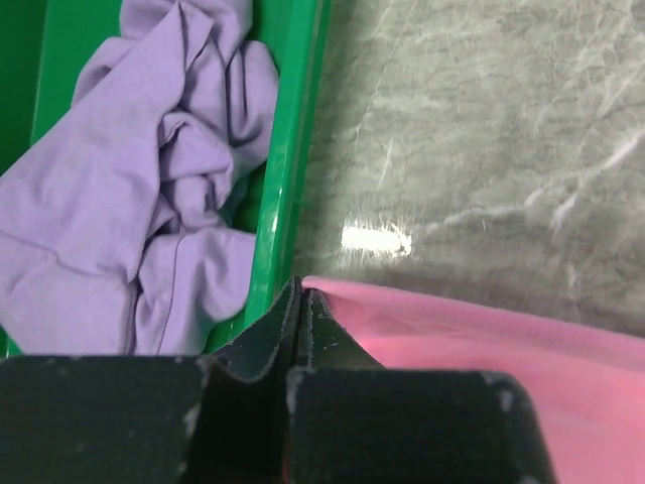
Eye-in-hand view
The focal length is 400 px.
Work out how far point column 528, row 252 is from the camera's viewpoint. Reply in plain English. Answer: About 20.7 cm from the camera.
Calculate the distance from point column 306, row 192 to point column 549, row 293. Reply in plain English. Answer: That's roughly 14.5 cm.
What is the distance between point column 267, row 90 and point column 144, row 193, measured point to point? Reply in plain English. Answer: Close to 9.1 cm.
what depth is point column 573, row 407 at
Reply in plain English. Answer: 19.2 cm.
Which sits in front relative to the camera, point column 306, row 192 or point column 144, row 193? Reply in plain English. Answer: It looks like point column 144, row 193 is nearer.
Tell me: point column 279, row 349 or point column 549, row 293, which is nearer the camera? Reply in plain English. Answer: Point column 279, row 349, I think.
